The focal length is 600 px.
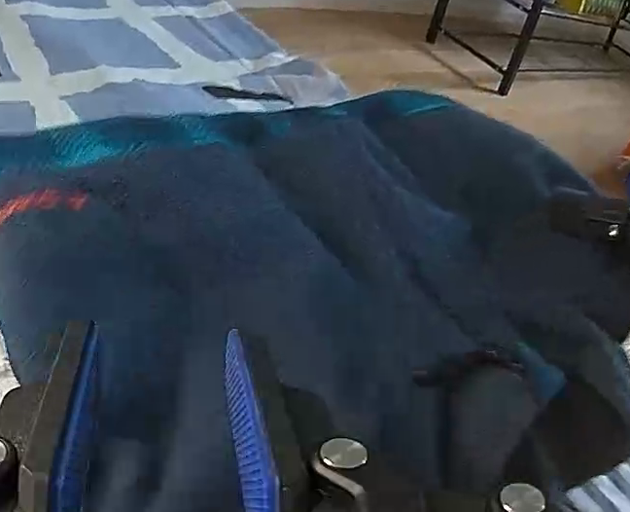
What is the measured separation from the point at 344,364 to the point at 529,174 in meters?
0.163

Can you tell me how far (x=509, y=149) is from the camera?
1.012 feet

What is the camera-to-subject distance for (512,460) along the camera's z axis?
205 millimetres

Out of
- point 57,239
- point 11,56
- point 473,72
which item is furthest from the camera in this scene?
point 473,72

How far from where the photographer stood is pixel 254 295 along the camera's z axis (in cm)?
19.8

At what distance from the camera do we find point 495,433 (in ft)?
0.659

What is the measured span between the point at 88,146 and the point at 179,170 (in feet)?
0.125

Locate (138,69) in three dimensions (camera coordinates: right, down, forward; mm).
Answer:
(-149, -160, 483)

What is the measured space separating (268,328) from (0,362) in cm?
12.6

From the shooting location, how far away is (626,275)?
273 millimetres

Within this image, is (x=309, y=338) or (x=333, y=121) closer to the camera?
(x=309, y=338)

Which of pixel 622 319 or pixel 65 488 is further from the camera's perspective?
pixel 622 319

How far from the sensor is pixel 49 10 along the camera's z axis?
20.97 inches

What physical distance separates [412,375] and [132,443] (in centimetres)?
10.2

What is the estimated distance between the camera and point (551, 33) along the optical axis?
2266 mm

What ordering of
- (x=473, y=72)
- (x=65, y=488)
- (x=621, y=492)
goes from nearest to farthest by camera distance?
(x=65, y=488) → (x=621, y=492) → (x=473, y=72)

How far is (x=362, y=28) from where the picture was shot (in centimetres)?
167.4

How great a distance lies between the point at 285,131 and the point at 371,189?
0.049m

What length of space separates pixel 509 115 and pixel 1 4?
52.23 inches

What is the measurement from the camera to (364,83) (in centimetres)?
138.3

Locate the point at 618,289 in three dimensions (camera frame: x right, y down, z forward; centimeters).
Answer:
(15.2, 2.0, 27.1)

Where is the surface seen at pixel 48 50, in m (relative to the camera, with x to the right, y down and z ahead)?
(-0.230, -0.181, 0.468)

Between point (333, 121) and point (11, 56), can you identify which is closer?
point (333, 121)
